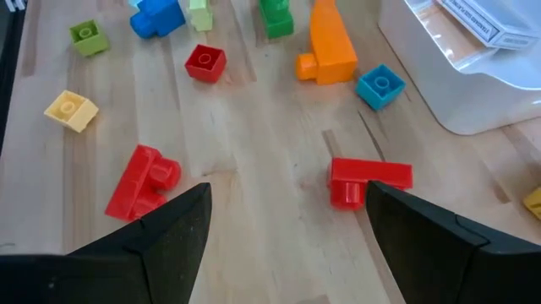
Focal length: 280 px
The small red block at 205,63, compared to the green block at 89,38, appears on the right side in the image.
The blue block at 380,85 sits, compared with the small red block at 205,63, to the right in the photo.
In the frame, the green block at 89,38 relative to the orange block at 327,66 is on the left.
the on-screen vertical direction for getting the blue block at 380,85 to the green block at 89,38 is up
